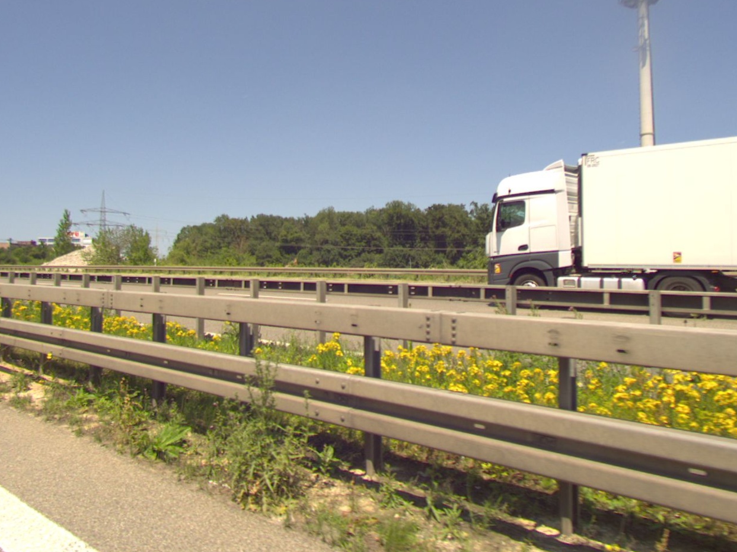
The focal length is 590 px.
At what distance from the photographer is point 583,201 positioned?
15.5 meters

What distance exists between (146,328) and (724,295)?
8810 millimetres

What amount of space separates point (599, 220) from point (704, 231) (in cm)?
231

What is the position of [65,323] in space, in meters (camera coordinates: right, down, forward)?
(-5.16, 0.78, 9.92)

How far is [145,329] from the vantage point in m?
9.90

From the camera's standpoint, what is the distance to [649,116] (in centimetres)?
6070

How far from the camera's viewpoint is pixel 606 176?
15023 millimetres

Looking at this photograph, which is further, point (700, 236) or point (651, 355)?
point (700, 236)

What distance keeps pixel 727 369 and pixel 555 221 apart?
13956 mm

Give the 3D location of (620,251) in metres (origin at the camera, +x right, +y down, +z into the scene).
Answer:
(6.23, -0.61, 14.92)

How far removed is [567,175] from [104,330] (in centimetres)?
1191

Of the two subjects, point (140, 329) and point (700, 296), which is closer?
point (700, 296)

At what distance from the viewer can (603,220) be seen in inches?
595

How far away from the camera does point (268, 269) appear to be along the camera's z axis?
44882mm

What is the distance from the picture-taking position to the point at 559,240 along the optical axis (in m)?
15.9

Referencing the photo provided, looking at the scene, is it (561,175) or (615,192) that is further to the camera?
(561,175)

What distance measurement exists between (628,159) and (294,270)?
25.9 m

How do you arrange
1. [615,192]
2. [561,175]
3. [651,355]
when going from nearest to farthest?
[651,355], [615,192], [561,175]

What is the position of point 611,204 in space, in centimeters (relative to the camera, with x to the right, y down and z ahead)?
(606, -177, 1497)

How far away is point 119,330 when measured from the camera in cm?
1001

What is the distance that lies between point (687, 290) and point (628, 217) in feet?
34.1

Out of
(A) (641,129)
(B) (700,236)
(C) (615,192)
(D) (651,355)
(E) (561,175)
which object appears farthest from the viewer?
(A) (641,129)

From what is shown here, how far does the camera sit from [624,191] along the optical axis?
14790mm
